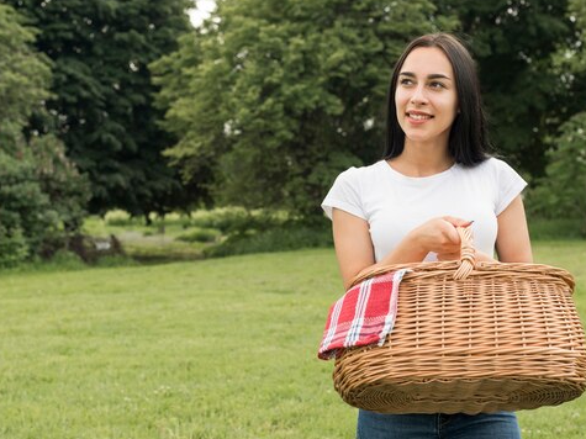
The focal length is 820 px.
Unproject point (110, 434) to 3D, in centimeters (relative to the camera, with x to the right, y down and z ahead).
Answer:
(-119, 140, 530)

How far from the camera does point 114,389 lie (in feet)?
21.3

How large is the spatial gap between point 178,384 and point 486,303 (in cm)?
486

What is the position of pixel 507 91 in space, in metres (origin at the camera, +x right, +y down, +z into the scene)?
(7.24, -4.31, 27.63)

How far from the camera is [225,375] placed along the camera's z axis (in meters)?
6.91

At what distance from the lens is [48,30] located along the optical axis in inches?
1011

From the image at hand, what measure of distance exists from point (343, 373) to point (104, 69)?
25.4m

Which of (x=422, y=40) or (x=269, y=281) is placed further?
(x=269, y=281)

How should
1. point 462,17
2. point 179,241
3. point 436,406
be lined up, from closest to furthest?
point 436,406, point 462,17, point 179,241

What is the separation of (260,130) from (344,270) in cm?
2086

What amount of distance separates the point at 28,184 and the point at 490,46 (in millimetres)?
15777

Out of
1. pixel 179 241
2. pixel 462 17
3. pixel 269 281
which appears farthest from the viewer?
pixel 179 241

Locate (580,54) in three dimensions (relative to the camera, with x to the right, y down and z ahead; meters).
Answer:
(8.95, -5.13, 25.56)

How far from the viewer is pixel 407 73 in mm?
2571

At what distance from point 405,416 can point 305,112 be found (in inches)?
872

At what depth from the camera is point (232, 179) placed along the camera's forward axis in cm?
2591

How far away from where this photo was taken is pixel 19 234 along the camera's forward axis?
18.6 meters

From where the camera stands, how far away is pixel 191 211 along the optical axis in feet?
99.9

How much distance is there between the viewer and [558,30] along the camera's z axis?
26.5 meters

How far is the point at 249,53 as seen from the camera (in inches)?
926

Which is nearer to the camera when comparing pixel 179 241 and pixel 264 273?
pixel 264 273

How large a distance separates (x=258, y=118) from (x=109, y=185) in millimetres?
6044
